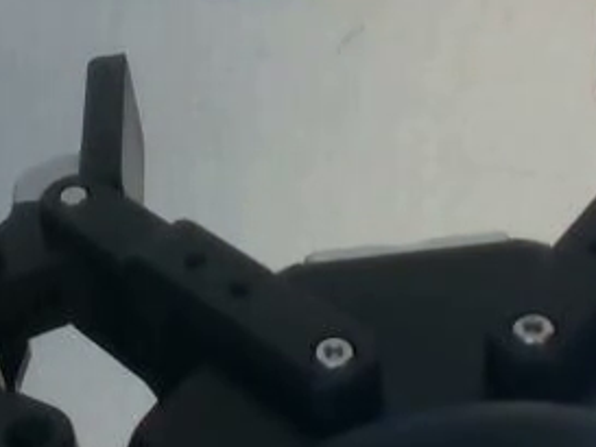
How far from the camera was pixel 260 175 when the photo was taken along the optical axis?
0.47 metres

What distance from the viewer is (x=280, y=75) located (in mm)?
444

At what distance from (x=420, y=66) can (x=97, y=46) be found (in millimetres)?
107

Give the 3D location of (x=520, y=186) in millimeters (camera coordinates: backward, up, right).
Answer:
(-483, 13, 79)

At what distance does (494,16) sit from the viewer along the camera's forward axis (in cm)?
43.4

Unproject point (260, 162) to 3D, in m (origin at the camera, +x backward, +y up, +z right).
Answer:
(-0.470, 0.022, -0.013)

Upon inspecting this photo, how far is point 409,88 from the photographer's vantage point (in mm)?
451

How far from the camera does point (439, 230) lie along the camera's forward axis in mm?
495

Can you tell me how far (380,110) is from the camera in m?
0.46

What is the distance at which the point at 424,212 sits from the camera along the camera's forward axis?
490mm

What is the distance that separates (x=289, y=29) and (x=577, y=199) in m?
0.13

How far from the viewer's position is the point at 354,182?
1.569 feet

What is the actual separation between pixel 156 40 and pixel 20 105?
0.05 metres

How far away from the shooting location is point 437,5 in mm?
430

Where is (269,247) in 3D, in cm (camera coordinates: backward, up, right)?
(-49.7, -0.9, -1.1)
